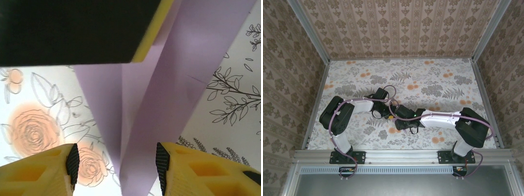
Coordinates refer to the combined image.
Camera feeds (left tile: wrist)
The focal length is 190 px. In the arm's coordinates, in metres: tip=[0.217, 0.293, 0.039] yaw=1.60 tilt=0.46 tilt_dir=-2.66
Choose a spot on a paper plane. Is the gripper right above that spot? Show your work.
Paper plane: at (153, 109)
Where the gripper would land: (126, 134)
Error right in the image: about 0.017 m
Error up in the image: about 0.016 m
Image right, in the arm's axes = (cos(yaw), sin(yaw)) = (cos(1.60), sin(1.60)) = (-0.029, 1.000)
Image up, in the arm's axes = (-sin(yaw), cos(yaw)) = (-1.000, -0.029)
Move = error right * image right + error up * image up = 0.017 * (-0.029, 1.000) + 0.016 * (-1.000, -0.029) = (-0.016, 0.017) m
New position = tip + move = (0.217, 0.293) + (-0.016, 0.017) = (0.201, 0.310) m
Length of the move = sqrt((-0.016)^2 + 0.017^2) = 0.023 m
Lined up (within 0.02 m)? 0.023 >= 0.02, so no
